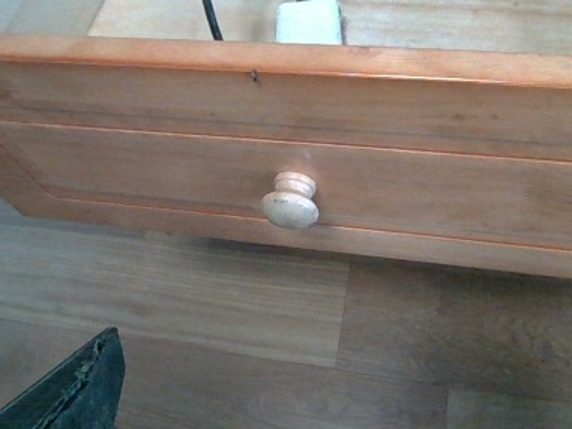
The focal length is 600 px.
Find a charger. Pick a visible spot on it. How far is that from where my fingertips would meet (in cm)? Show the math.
Where the fingertips would meet: at (354, 343), depth ≈ 10.0 cm
Charger: at (311, 21), depth ≈ 33.8 cm
Forward = object depth − fingertip depth = 33.8 − 10.0 = 23.8 cm
Right of the fingertips ≈ -0.6 cm
Down from the fingertips ≈ -12.9 cm
Total distance = √(forward² + right² + down²) = √(23.8² + (-0.6)² + (-12.9)²) = 27.1 cm
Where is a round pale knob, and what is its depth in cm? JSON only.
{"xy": [292, 203], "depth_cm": 24.9}
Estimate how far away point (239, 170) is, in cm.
26.7
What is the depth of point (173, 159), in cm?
27.1
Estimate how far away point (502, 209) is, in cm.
25.1
